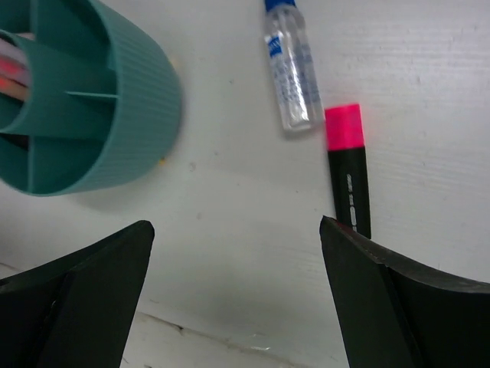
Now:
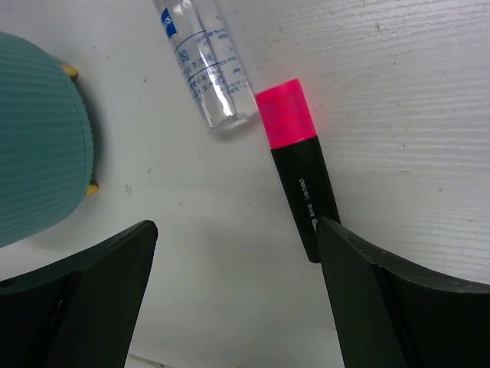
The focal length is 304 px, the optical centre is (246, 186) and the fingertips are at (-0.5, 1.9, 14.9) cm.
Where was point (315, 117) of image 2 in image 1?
[365, 133]
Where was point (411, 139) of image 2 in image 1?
[430, 160]
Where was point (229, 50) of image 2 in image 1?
[313, 73]
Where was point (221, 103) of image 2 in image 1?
[302, 110]
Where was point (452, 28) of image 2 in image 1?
[468, 91]
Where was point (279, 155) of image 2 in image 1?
[333, 155]
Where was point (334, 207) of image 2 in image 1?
[367, 201]
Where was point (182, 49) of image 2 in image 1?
[283, 65]
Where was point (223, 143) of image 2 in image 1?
[288, 140]
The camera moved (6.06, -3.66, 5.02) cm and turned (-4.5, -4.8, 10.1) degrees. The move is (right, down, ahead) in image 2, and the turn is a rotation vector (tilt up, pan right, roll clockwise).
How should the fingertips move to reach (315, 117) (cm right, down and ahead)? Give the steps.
In image 1: (365, 133)
Lens distortion: small
Without the rotation = (365, 133) rotated by (4.5, 4.8, -10.1) degrees = (384, 82)
Shift in x = 384 − 315 = 69 px
Pixels from centre = 384 − 246 = 138 px
Depth = (focal length × move right − pixels from centre × move ahead) ÷ shift = (304 × 6.06 − 138 × 5.02) ÷ 69 = (1842.24 − 692.76) ÷ 69 = 1149.48 ÷ 69 = 16.7 cm
Right of the camera = (x − centre x) × depth ÷ focal length = (315 − 246) × 16.7 ÷ 304 = 3.8 cm
Down from the camera = (y − centre y) × depth ÷ focal length = (117 − 186) × 16.7 ÷ 304 = -3.8 cm
Offset = (right, down, depth) − fingertips = (3.8, -3.8, 16.7) − (-0.5, 1.9, 14.9) = (4.3, -5.7, 1.8) cm
Between the fingers? no
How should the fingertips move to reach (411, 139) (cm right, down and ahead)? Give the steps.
In image 1: (430, 160)
Lens distortion: small
Without the rotation = (430, 160) rotated by (4.5, 4.8, -10.1) degrees = (459, 97)
Shift in x = 459 − 411 = 48 px
Pixels from centre = 459 − 246 = 213 px
Depth = (focal length × move right − pixels from centre × move ahead) ÷ shift = (304 × 6.06 − 213 × 5.02) ÷ 48 = (1842.24 − 1069.26) ÷ 48 = 772.98 ÷ 48 = 16.1 cm
Right of the camera = (x − centre x) × depth ÷ focal length = (411 − 246) × 16.1 ÷ 304 = 8.7 cm
Down from the camera = (y − centre y) × depth ÷ focal length = (139 − 186) × 16.1 ÷ 304 = -2.5 cm
Offset = (right, down, depth) − fingertips = (8.7, -2.5, 16.1) − (-0.5, 1.9, 14.9) = (9.2, -4.4, 1.2) cm
Between the fingers? no
